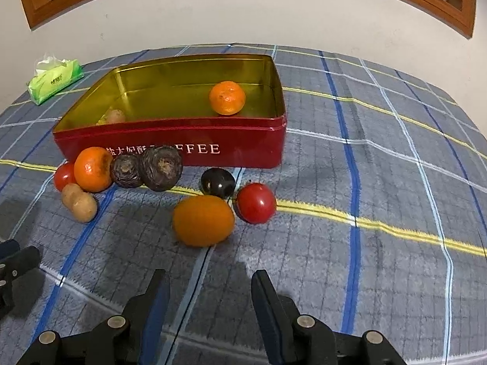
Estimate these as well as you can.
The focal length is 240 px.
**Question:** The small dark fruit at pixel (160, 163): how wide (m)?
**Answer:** 0.035 metres.

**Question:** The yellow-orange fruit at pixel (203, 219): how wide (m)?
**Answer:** 0.040 metres.

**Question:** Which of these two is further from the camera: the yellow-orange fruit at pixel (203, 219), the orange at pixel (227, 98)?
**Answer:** The orange.

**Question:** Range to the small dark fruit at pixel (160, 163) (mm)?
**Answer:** 187 millimetres.

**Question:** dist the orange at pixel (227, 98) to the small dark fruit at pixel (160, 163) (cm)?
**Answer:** 11.4 centimetres.

